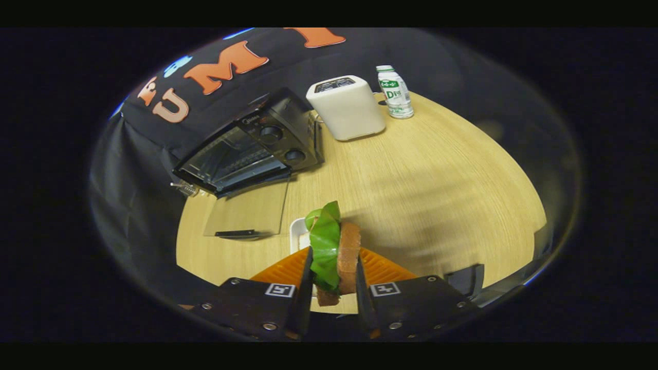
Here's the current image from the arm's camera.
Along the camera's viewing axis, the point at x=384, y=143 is 31.3 centimeters out.
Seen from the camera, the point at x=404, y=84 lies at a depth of 26.2 centimeters.
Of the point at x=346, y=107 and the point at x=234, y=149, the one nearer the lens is the point at x=346, y=107.
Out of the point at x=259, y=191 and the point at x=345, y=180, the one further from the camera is the point at x=259, y=191.
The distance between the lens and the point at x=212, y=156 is 40.2 centimeters.
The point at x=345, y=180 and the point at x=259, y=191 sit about 21.7 centimeters from each other.
